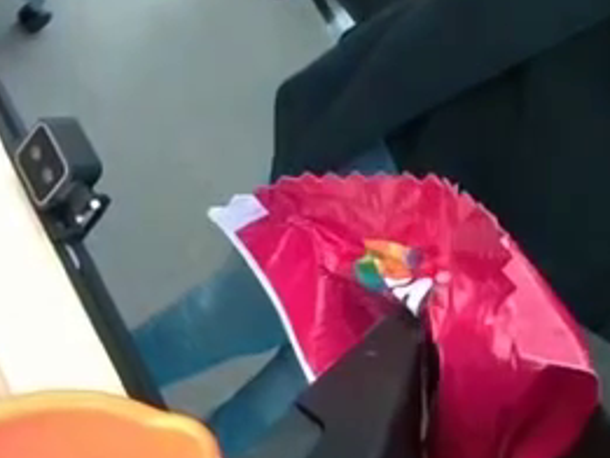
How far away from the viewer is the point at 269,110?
2.146 metres

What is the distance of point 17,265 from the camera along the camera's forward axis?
509mm

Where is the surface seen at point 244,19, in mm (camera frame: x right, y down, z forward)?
(-174, -632, 2314)

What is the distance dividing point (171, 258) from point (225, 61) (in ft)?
2.322

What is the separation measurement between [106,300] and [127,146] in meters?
1.299

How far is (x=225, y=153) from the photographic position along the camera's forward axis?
195.7cm

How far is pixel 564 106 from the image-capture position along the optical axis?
1.772 feet

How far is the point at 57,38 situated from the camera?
1.826m

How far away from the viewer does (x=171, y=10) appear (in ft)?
6.987

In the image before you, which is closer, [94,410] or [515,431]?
[515,431]

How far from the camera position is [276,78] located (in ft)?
7.383

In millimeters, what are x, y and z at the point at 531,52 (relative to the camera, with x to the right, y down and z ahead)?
(164, -128, 527)

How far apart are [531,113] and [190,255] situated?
124.4cm

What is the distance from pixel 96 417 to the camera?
338 mm

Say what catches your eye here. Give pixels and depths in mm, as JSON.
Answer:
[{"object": "red candy", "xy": [510, 354], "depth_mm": 84}]

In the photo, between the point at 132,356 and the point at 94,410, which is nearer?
the point at 94,410

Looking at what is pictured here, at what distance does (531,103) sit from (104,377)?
0.353 metres

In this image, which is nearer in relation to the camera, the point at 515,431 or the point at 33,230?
the point at 515,431
